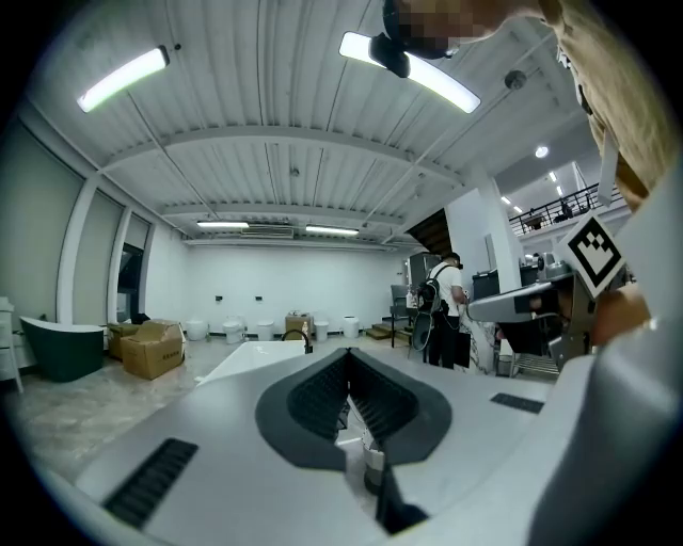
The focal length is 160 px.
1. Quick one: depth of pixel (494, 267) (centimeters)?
258.1 centimeters
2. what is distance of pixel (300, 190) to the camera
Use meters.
2.521 meters
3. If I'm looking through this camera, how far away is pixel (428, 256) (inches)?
131.3 inches
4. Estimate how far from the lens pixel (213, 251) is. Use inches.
146.3 inches
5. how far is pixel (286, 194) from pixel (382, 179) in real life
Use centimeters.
165.4 centimeters
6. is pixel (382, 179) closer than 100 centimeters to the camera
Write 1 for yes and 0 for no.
0
